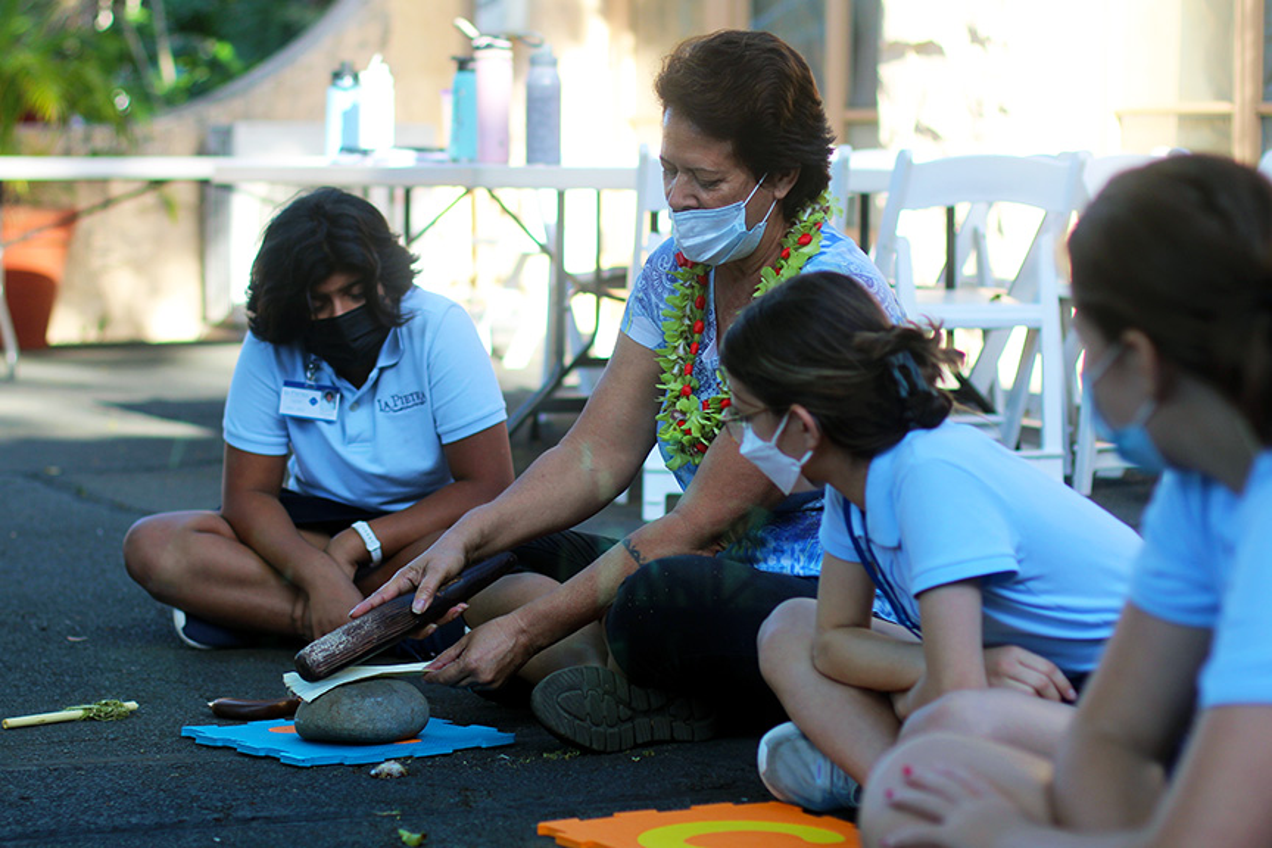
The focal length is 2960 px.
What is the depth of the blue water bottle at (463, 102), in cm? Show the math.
Endpoints: (463, 56), (463, 161)
Physical span ≈ 36.8 cm
Apparent span = 161 - 56 = 105 px
Depth = focal length × physical span / apparent span = 2960 × 36.8 / 105 = 1037.4 cm
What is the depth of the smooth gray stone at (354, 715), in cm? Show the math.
Endpoints: (294, 717), (429, 709)
Physical span ≈ 22.2 cm
Apparent span = √((429 - 294)² + (717 - 709)²) = 135 px
Depth = focal length × physical span / apparent span = 2960 × 22.2 / 135 = 486.8 cm
